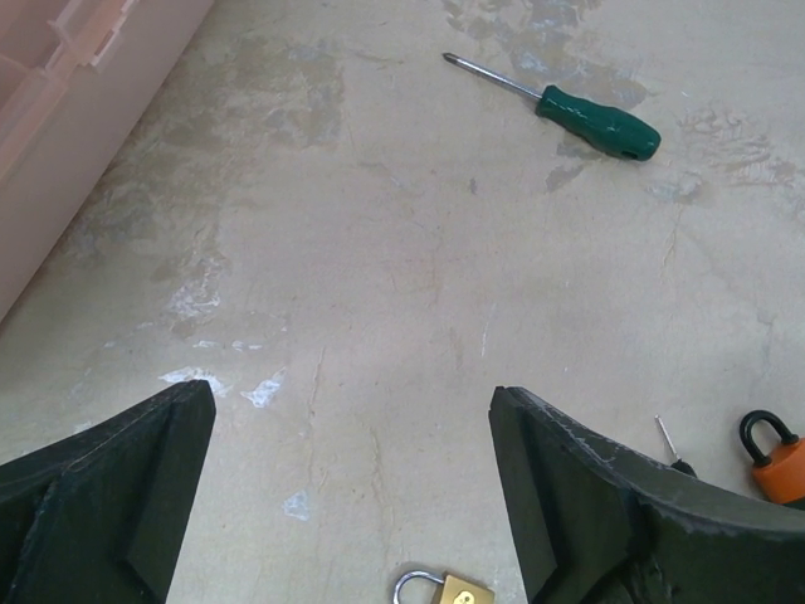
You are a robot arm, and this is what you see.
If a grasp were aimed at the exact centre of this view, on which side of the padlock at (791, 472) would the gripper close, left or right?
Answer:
Left
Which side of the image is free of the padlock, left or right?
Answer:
Left
